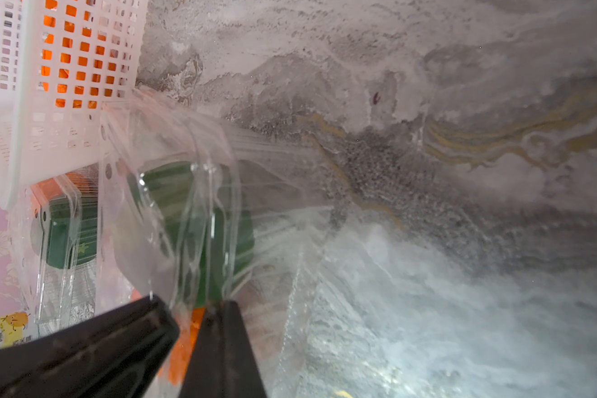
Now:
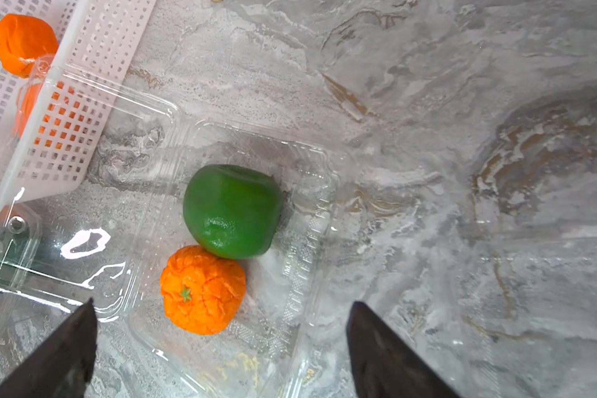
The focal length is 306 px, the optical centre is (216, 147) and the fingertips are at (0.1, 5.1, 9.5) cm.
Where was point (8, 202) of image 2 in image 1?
[26, 186]
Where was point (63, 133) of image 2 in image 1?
[93, 88]
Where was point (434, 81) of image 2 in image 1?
out of view
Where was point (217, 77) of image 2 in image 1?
out of view
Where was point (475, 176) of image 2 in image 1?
out of view
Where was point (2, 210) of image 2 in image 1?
[31, 192]
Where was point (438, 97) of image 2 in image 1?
out of view
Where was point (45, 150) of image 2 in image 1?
[75, 112]
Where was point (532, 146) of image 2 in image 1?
out of view
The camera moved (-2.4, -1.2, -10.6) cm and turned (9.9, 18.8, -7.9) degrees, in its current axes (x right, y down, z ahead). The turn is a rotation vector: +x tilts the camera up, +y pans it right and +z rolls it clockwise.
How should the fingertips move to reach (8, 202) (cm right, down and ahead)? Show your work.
Same point in image 1: (26, 186)
Lens distortion: small
Corrected for the turn = (26, 186) rotated by (-9.9, -18.8, 7.9) degrees = (-180, 219)
Shift in x = -180 − 8 = -188 px
Pixels from centre = -180 − 216 = -396 px
Depth = (focal length × move right − pixels from centre × move ahead) ÷ shift = (306 × (-2.4) − (-396) × (-10.6)) ÷ (-188) = (-734.4 − 4197.6) ÷ (-188) = -4932 ÷ (-188) = 26.2 cm
Right of the camera ≈ -17.9 cm
Down from the camera ≈ 4.5 cm
Offset = (right, down, depth) − fingertips = (-17.9, 4.5, 26.2) − (0.1, 5.1, 9.5) = (-18.0, -0.6, 16.7) cm
If I closed now, would that point be between the fingertips? no
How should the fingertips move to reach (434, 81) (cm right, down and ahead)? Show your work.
Same point in image 1: out of view, so can't triangulate
Estimated depth ≈ 22.7 cm
Right of the camera ≈ 16.2 cm
Down from the camera ≈ -4.5 cm
Offset = (right, down, depth) − fingertips = (16.2, -4.5, 22.7) − (0.1, 5.1, 9.5) = (16.1, -9.6, 13.2) cm
If I closed now, would that point be between the fingertips? no
